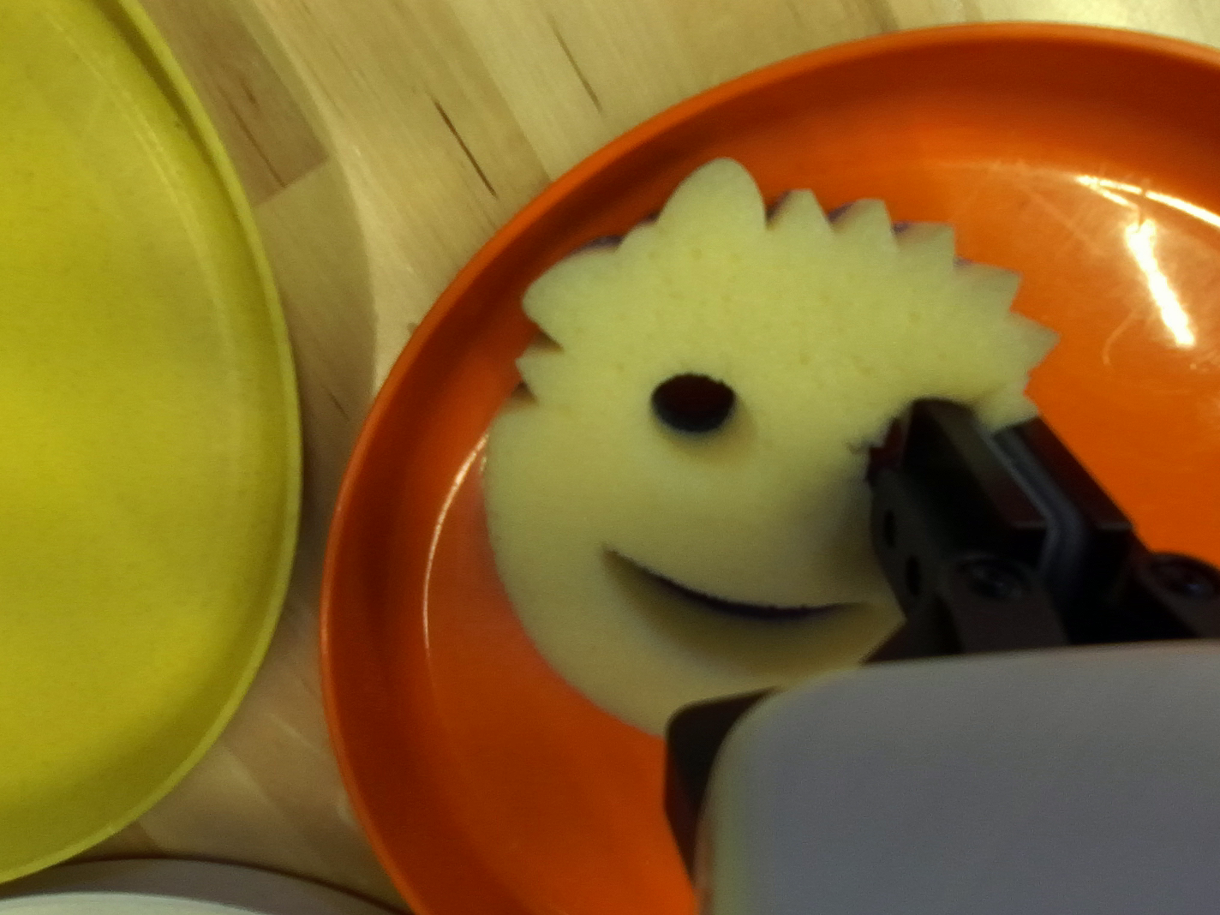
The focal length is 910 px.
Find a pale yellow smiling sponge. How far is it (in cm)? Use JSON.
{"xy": [822, 315], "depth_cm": 14.3}
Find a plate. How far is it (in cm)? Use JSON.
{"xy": [1143, 170], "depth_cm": 16.9}
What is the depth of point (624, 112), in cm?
17.5
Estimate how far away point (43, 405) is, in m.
0.196
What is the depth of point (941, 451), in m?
0.139
